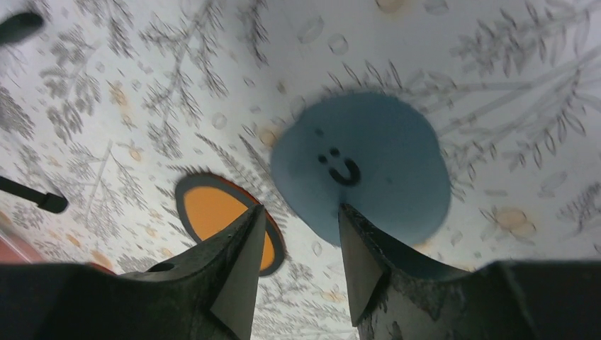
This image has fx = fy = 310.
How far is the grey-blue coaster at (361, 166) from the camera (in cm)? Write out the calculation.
Real span ≈ 8.2 cm
Opposite edges: (271, 170), (446, 168)
Span in pixels = sqrt((446 - 271)^2 + (170 - 168)^2) = 175 px
Depth = focal length * real span / span in pixels = 310 * 8.2 / 175 = 14.5 cm
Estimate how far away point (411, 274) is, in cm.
6.6
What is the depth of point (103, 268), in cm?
36.4
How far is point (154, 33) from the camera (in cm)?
13.6
